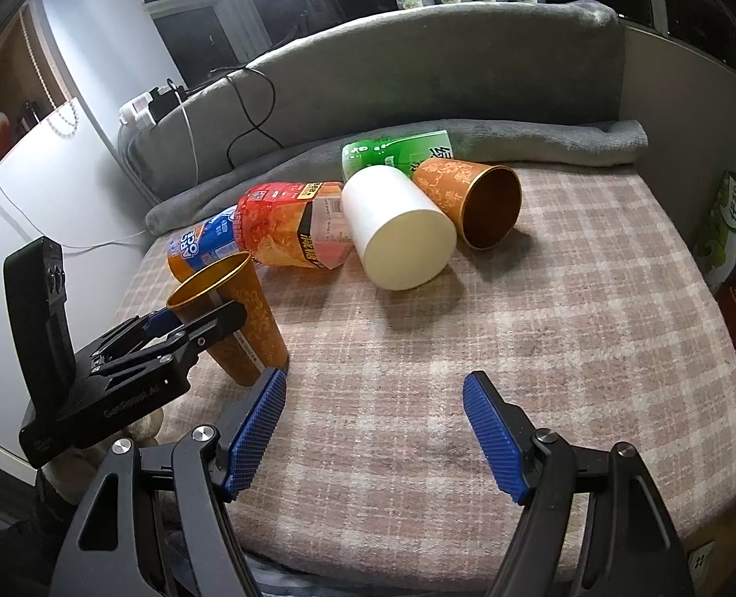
depth of the white cup at (398, 230): 0.200 m
camera depth of the spot at pixel (328, 118): 0.355 m
closer to camera (the spot at pixel (289, 400) vs the spot at pixel (227, 195)): the spot at pixel (289, 400)
depth order the spot at pixel (547, 419) vs the spot at pixel (396, 130) - farther: the spot at pixel (396, 130)
lens-to-spot at pixel (356, 273) distance: 0.278 m
the spot at pixel (396, 130) to the white cup at (398, 230) dist: 0.201 m
sensor-to-spot at pixel (166, 279) distance: 0.394 m
